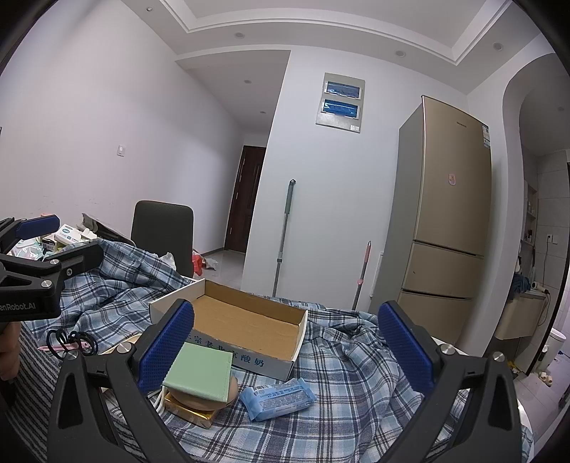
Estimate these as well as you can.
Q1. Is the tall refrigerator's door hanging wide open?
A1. No, the refrigerator's door is shut.

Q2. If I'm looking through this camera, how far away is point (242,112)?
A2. ~3.12 m

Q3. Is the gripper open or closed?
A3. It is open.

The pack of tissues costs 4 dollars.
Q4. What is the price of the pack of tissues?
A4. 4 dollars

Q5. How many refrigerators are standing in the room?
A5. There is one refrigerator.

